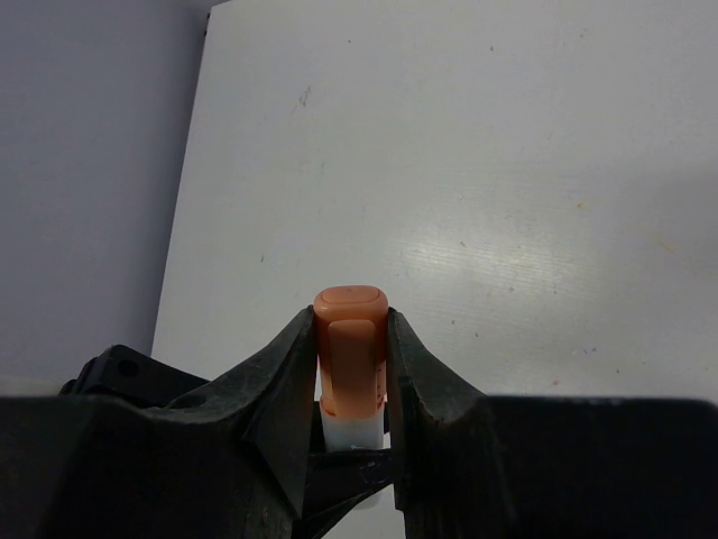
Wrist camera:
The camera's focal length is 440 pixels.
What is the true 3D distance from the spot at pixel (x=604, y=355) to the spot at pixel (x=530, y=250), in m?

0.104m

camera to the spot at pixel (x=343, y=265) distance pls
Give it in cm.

50.6cm

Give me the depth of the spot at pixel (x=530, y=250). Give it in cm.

39.1cm

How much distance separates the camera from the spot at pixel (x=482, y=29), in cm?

43.7cm

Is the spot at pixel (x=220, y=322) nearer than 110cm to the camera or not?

Yes

